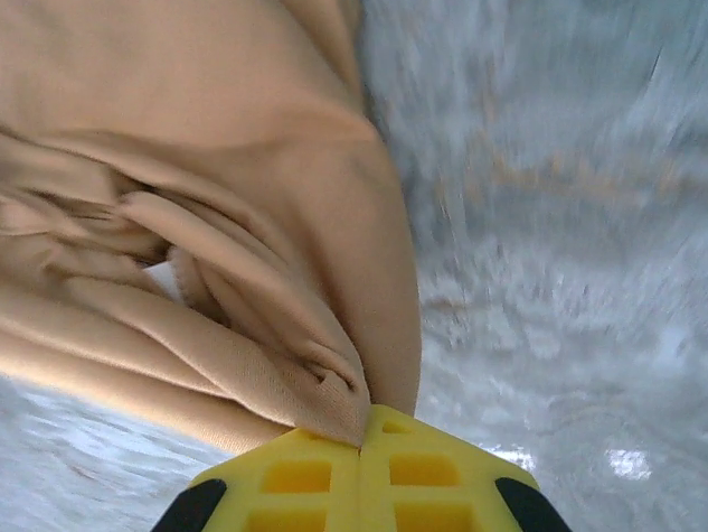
Q: Need the farther of pixel x=487, y=358 and pixel x=197, y=473 from the camera.
A: pixel x=197, y=473
Q: Which is farther away in this picture, pixel x=431, y=341 or pixel x=141, y=208?
A: pixel x=431, y=341
Q: How far is pixel x=197, y=473 to pixel x=611, y=145? A rough figure will do.
A: ~26 centimetres
Q: What depth does the camera see pixel x=611, y=145 at? A rough figure will do.
A: ~17 centimetres
Q: what's the real distance pixel x=652, y=36 to pixel x=582, y=84
A rough figure will do.
A: ~3 centimetres
Q: distance camera pixel x=582, y=84
A rough figure will do.
A: ~17 centimetres
Q: How far away does pixel x=652, y=36 sit from the point where this was shot? A rough figure will do.
A: ~16 centimetres
Q: How distant is pixel x=141, y=208 from pixel x=487, y=358? A rough figure will do.
A: ~15 centimetres
